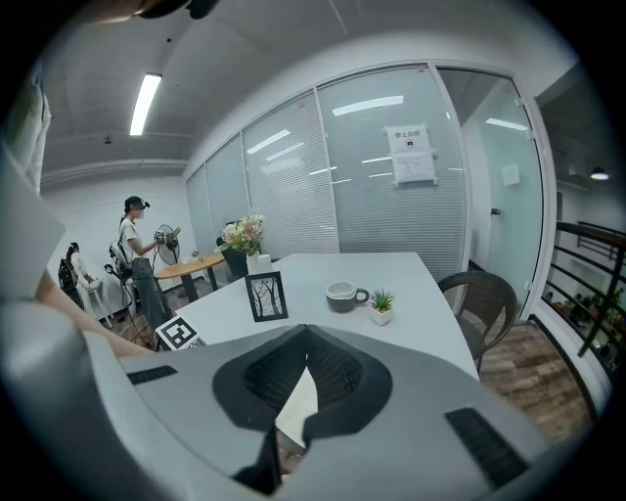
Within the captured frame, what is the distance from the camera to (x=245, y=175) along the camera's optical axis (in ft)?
5.350

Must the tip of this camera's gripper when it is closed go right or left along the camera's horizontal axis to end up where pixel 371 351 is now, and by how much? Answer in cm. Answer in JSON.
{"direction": "right", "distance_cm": 4.0}

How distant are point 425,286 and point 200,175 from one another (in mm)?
3399

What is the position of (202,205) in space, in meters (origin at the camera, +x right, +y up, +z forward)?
(-2.021, 0.861, 2.320)

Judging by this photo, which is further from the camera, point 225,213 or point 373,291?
point 225,213

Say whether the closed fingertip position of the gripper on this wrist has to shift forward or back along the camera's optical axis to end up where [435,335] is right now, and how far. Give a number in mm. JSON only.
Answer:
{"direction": "forward", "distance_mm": 157}

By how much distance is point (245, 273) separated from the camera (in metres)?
1.489

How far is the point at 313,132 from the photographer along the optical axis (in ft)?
3.733

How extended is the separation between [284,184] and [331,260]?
973 mm

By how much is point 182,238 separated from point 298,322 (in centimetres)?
361.6

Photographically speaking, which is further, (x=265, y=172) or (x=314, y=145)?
(x=265, y=172)

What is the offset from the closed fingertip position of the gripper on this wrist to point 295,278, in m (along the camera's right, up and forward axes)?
(-0.074, -0.081, 0.640)

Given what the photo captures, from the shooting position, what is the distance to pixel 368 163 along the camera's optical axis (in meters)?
1.034

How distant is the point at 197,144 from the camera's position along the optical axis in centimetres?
202.8

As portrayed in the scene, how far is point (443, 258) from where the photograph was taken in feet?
3.096

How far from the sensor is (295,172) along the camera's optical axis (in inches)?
52.29

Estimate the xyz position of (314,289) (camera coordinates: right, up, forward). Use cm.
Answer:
(1.2, -15.6, 61.1)

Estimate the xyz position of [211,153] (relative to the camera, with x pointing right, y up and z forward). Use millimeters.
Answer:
(-1604, 1593, 1840)

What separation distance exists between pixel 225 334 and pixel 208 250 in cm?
284.2

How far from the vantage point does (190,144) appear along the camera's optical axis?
7.083ft

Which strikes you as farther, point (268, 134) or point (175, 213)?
point (175, 213)

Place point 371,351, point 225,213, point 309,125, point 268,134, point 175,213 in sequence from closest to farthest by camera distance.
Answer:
point 371,351, point 309,125, point 268,134, point 225,213, point 175,213

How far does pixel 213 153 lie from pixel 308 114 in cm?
169.8

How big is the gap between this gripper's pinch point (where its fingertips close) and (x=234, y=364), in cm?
5.9

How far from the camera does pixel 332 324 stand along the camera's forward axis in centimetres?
38.9

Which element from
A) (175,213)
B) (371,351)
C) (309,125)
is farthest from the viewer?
(175,213)

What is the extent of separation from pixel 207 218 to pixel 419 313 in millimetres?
3054
